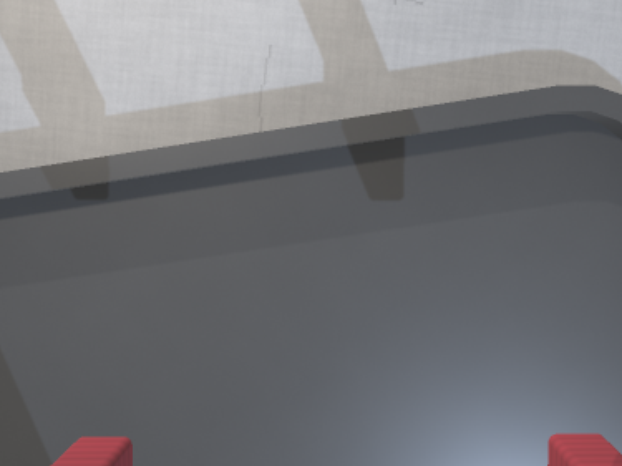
How far is the tray @ (x=319, y=330) located from the spot at (x=279, y=393), in inches? Number only.
0.9
From the camera, how far is the tray @ (x=319, y=330), in inches? Number only.
7.3
Range to the spot at (x=433, y=75), in inches? Number only.
7.1
Estimate how far from the lens the spot at (x=194, y=307) is. Measure in inches. Number only.
7.4
